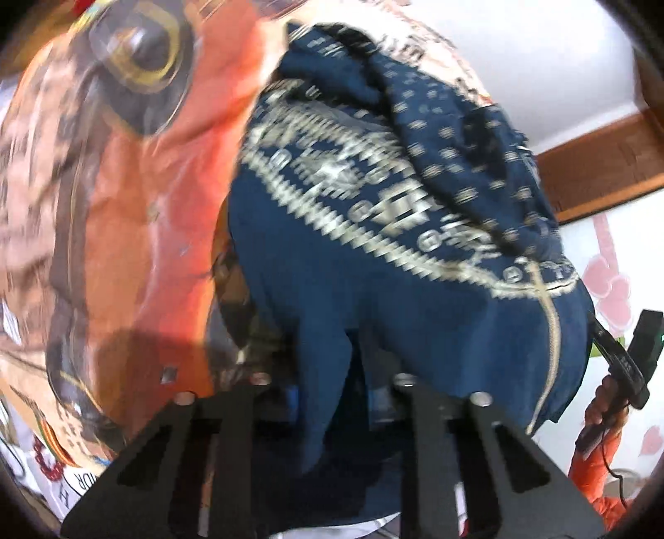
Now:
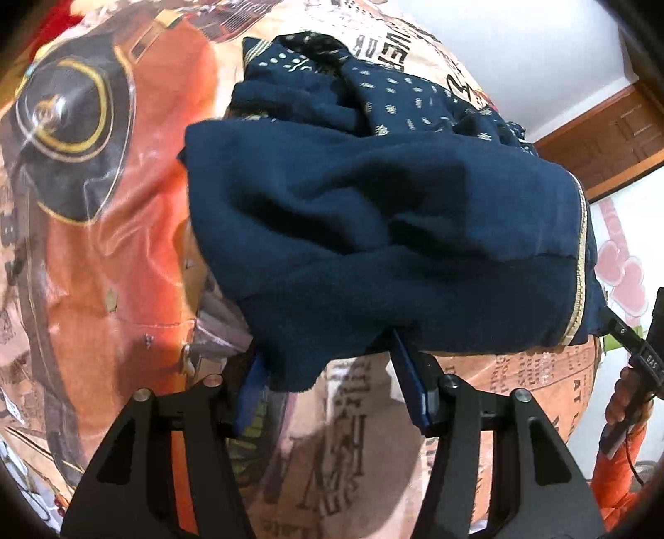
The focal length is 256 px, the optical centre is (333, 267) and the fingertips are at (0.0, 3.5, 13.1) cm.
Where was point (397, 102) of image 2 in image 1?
[413, 91]
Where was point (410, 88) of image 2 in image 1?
[424, 84]
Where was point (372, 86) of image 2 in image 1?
[393, 78]
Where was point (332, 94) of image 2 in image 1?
[360, 77]
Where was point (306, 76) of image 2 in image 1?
[339, 60]
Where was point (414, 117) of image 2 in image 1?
[426, 105]
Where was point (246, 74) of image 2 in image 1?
[289, 50]
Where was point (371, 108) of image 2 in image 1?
[390, 92]
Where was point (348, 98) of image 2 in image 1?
[372, 83]
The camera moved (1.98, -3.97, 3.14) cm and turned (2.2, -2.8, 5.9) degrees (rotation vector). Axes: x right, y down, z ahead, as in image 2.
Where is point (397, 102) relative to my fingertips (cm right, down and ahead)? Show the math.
Match in image 1: (413, 91)
Lens distortion: too large to triangulate
Estimated depth ≈ 17.2 cm
Right of the camera ≈ 5.3 cm
Down from the camera ≈ -13.4 cm
From the fingertips = (right, down, depth) − fingertips = (5.3, -13.4, 17.2) − (0.0, 3.5, 13.1) = (5.3, -16.9, 4.1) cm
If I closed now, would that point be between the fingertips? no
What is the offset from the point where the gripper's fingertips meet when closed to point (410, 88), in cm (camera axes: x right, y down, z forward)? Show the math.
Match in image 1: (424, 84)
Lens distortion: too large to triangulate
Estimated depth ≈ 19.8 cm
Right of the camera ≈ 7.6 cm
Down from the camera ≈ -17.7 cm
From the fingertips = (right, down, depth) − fingertips = (7.6, -17.7, 19.8) − (0.0, 3.5, 13.1) = (7.6, -21.2, 6.7) cm
If I closed now, would that point be between the fingertips? no
